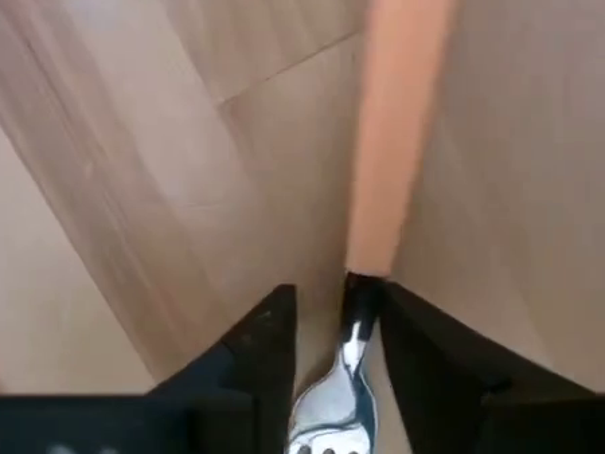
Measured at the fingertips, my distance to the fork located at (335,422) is 3 cm.
